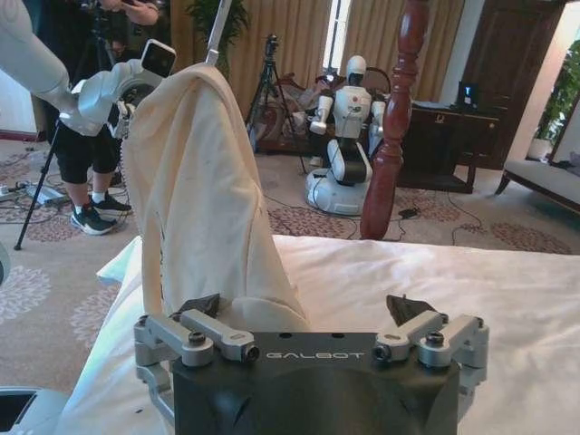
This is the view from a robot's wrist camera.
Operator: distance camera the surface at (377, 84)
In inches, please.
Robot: About 182.8 inches.
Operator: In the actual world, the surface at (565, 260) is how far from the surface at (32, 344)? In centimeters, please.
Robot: About 181.6 centimeters.
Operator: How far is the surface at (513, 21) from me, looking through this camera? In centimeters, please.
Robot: About 415.8 centimeters.
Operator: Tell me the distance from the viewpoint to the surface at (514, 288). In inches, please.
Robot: About 34.2 inches.
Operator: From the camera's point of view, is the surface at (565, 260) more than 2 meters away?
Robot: No.
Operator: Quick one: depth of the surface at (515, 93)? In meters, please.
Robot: About 4.464 meters.
